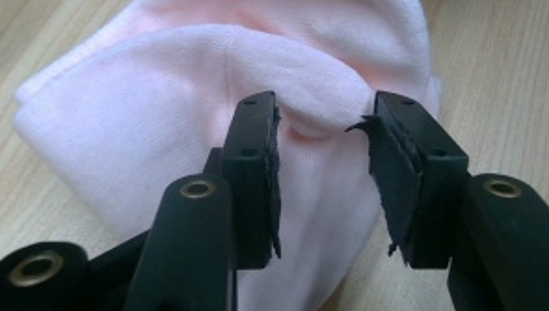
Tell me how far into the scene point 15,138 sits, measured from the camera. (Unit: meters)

0.130 m.

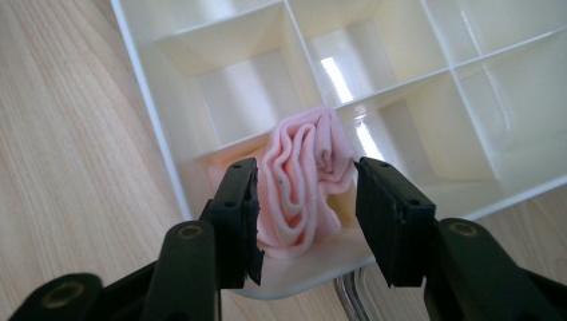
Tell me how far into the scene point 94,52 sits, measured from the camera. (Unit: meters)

0.180 m.

